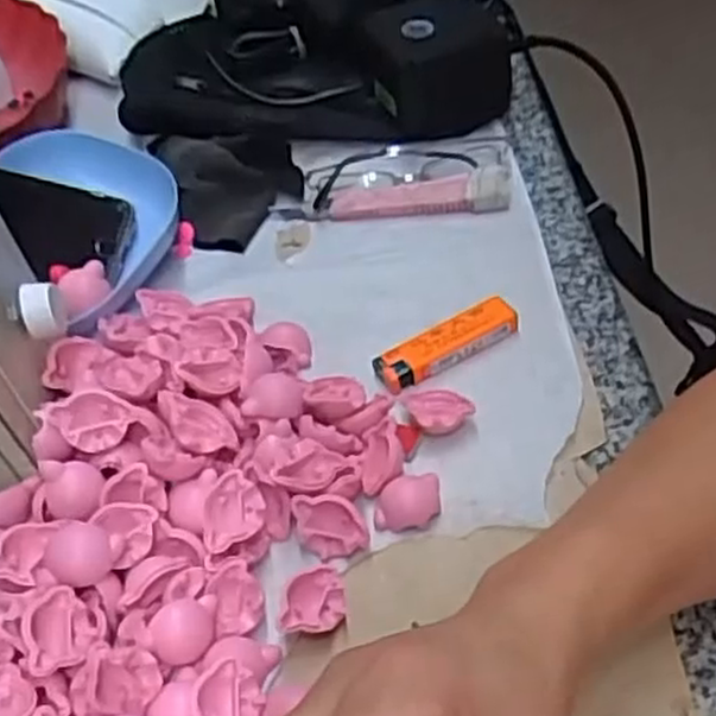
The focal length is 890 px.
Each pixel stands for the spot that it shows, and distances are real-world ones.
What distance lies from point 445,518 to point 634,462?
0.316 feet

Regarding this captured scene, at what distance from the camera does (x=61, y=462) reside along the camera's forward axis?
0.419m

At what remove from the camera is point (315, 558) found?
1.344 ft

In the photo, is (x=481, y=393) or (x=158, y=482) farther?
(x=481, y=393)

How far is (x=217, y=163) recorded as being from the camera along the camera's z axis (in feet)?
2.001

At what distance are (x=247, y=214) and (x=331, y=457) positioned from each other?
223mm

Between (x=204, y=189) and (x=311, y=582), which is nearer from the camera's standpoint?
(x=311, y=582)

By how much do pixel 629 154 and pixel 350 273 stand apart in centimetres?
26.6

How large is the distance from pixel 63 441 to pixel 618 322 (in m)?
0.294

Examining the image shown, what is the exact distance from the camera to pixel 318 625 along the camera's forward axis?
1.233ft

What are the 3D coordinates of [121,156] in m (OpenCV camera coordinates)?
(-0.142, -0.117, 0.592)

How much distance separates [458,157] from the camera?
0.597m

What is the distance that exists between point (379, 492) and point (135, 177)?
26.9 cm

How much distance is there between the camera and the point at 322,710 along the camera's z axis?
237 mm

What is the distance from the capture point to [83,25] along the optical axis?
2.440 feet

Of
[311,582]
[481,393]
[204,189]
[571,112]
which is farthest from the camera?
[571,112]

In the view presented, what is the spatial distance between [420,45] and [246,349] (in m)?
0.246

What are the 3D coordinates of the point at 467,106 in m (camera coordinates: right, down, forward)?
(0.074, -0.160, 0.626)

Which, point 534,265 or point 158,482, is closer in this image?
point 158,482

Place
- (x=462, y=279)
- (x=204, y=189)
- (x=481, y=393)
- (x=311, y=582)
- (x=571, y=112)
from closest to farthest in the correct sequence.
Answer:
(x=311, y=582) → (x=481, y=393) → (x=462, y=279) → (x=204, y=189) → (x=571, y=112)

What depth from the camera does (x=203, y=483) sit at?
0.420m

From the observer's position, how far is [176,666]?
0.370 meters

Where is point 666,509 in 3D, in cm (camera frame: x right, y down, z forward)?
(11.6, 5.7, 32.3)
